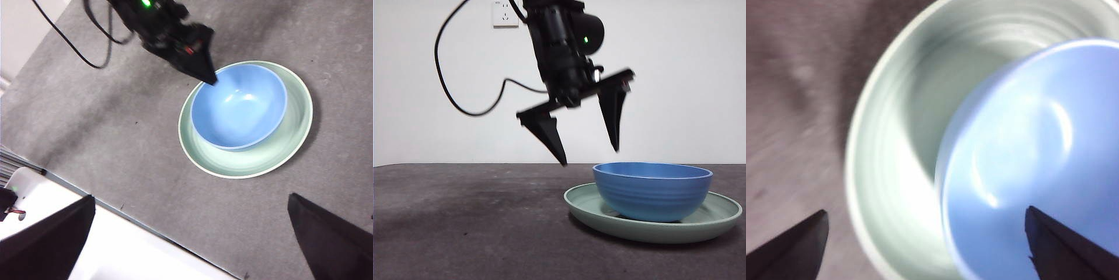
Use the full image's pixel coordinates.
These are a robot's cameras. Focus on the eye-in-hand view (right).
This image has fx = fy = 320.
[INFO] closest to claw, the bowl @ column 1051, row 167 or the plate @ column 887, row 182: The plate
